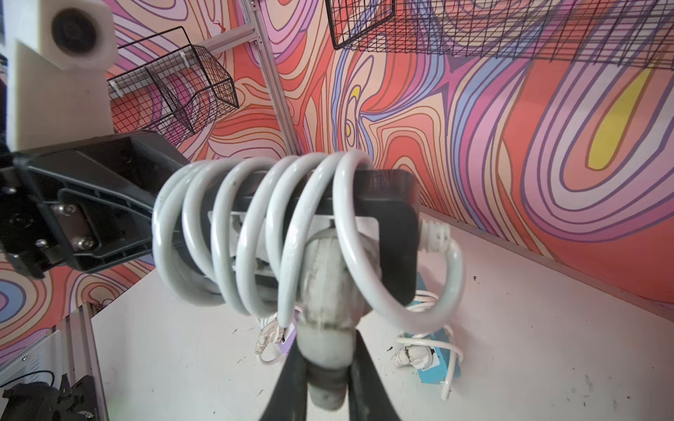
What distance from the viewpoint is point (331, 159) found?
0.10 metres

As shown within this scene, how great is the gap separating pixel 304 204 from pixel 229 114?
0.71 metres

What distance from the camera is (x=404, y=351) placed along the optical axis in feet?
1.12

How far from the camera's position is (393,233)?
0.09 m

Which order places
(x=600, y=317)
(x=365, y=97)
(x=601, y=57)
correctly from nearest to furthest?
(x=601, y=57) → (x=600, y=317) → (x=365, y=97)

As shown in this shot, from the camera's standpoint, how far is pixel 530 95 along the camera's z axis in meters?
0.37

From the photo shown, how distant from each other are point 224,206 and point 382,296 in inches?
2.87

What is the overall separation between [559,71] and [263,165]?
17.70 inches

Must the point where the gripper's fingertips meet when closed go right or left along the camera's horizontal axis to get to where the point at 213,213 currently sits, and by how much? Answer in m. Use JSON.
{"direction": "left", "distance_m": 0.049}

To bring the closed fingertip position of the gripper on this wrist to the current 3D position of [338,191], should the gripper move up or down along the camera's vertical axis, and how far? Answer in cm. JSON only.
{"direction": "up", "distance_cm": 5.7}

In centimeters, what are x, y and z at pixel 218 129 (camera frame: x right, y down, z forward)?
(-31.0, -21.8, 68.6)

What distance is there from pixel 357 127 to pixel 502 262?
17.35 inches

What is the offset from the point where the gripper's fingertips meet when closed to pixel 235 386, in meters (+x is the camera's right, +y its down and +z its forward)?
(-0.158, 0.236, 0.315)

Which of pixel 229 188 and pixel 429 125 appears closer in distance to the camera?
pixel 229 188

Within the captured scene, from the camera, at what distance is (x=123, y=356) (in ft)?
1.59

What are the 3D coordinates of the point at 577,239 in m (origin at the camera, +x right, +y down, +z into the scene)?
(0.460, 0.051, 0.430)

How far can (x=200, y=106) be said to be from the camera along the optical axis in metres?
0.62

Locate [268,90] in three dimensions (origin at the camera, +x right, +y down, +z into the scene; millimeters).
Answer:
(-183, -353, 748)

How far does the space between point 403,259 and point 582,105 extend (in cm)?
44.3

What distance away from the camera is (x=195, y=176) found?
112 mm

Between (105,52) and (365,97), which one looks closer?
(105,52)

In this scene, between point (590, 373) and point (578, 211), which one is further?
point (578, 211)

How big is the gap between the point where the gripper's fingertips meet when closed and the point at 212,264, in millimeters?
61

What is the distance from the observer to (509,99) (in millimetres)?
389

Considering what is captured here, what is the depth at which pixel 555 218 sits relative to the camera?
0.44 m

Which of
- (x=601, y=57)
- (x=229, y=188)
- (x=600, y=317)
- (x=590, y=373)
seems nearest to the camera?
(x=229, y=188)

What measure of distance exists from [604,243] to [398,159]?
1.301 ft
